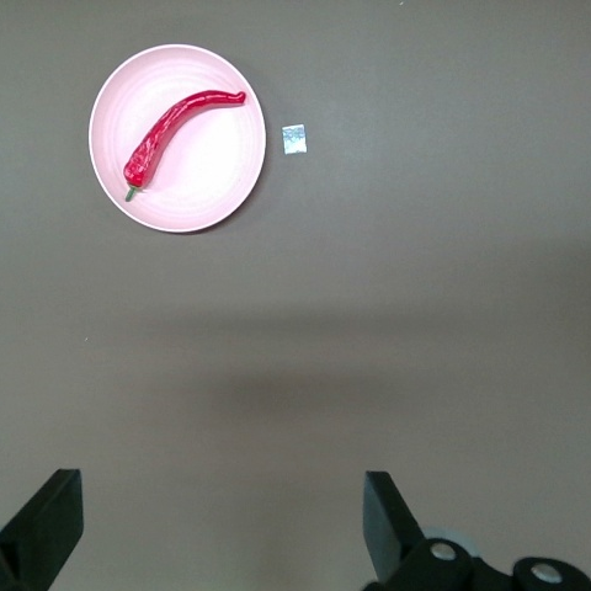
> Is the pink plate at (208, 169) left or right of the gripper, and by how much, in cm?
Left: 4.3 cm
> Is the chili left or right of the gripper, and by how much, in cm?
Left: 11.7 cm
> I need the approach-axis distance from the fingertips to the chili. [cm]
38.1 cm
> How far is the pink plate beyond where the jaws currently end, along the gripper axis, in cm?
39.5 cm
> vertical offset, wrist-cam image, gripper line to the chili
[cm]
Up: 17.8 cm
> The pink plate: how far above or below the gripper axis, as the wrist camera sees it, in cm?
Up: 17.8 cm
